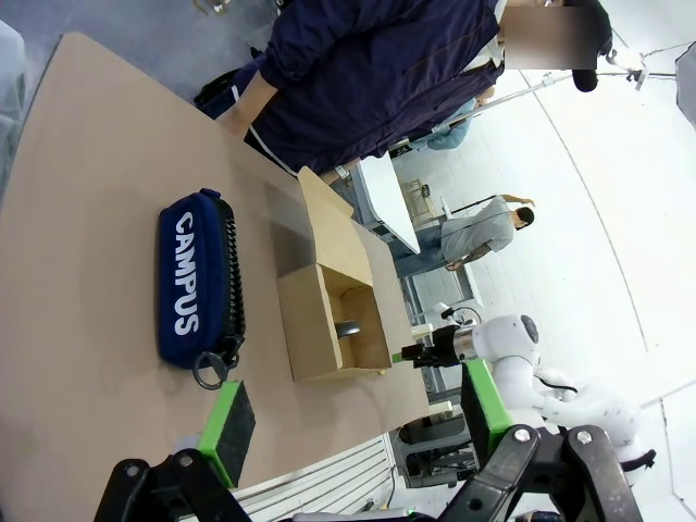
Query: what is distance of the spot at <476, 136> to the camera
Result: Roughly 490.9 centimetres.
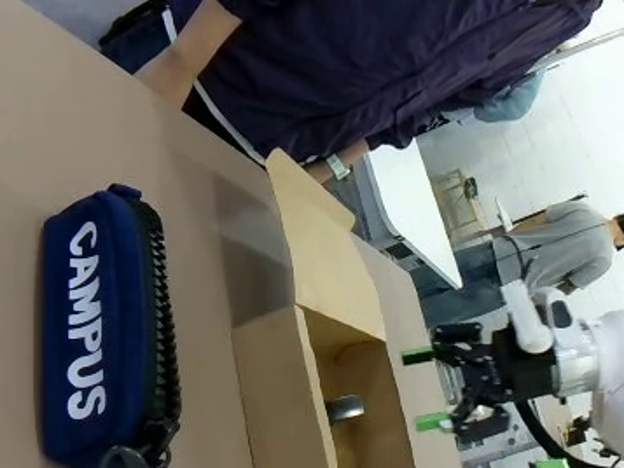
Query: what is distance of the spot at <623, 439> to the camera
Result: Roughly 63.5 centimetres.
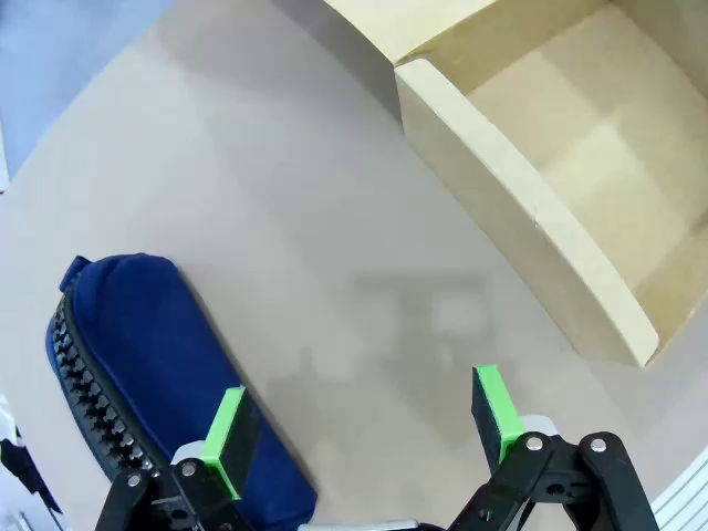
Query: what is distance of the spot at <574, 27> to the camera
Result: Roughly 24.6 centimetres.
